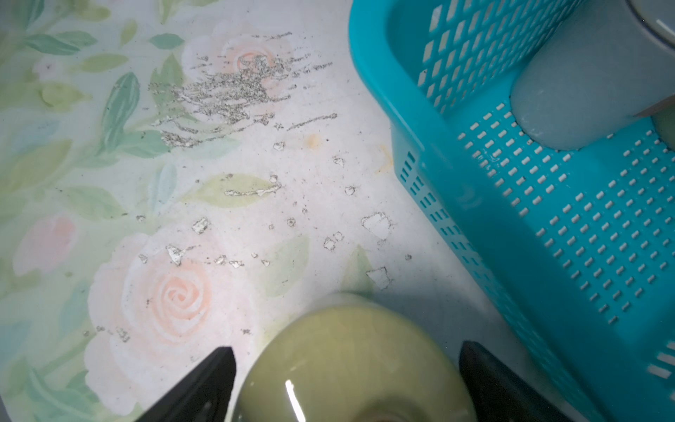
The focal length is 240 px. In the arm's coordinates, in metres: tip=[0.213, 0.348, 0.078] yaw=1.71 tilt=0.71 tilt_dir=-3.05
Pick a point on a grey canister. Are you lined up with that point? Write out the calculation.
Grey canister: pixel (596, 81)
Going straight down, the gripper lands at: (336, 324)
Gap right in the image: about 0.149 m
Gap up in the image: about 0.131 m
Image right, in the arm's axes = (cos(yaw), sin(yaw)) = (cos(1.71), sin(1.71)) = (-0.139, 0.990)
Image up, in the arm's axes = (-sin(yaw), cos(yaw)) = (-0.990, -0.139)
Move = gap right * image right + gap up * image up = 0.149 * (-0.139, 0.990) + 0.131 * (-0.990, -0.139) = (-0.150, 0.129) m
Goal = tip + move = (0.213, 0.348) + (-0.150, 0.129) = (0.063, 0.477) m
Length of the move = sqrt((-0.150)^2 + 0.129^2) = 0.198 m
Lined up (within 0.02 m)? 0.198 >= 0.02, so no
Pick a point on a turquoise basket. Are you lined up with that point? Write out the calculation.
Turquoise basket: pixel (554, 224)
Going straight down, the gripper lands at: (336, 324)
Gap right in the image: about 0.160 m
Gap up in the image: about 0.064 m
Image right, in the arm's axes = (cos(yaw), sin(yaw)) = (cos(1.71), sin(1.71)) = (-0.139, 0.990)
Image up, in the arm's axes = (-sin(yaw), cos(yaw)) = (-0.990, -0.139)
Move = gap right * image right + gap up * image up = 0.160 * (-0.139, 0.990) + 0.064 * (-0.990, -0.139) = (-0.086, 0.150) m
Goal = tip + move = (0.213, 0.348) + (-0.086, 0.150) = (0.127, 0.498) m
Length of the move = sqrt((-0.086)^2 + 0.150^2) = 0.173 m
Lined up (within 0.02 m)? 0.173 >= 0.02, so no
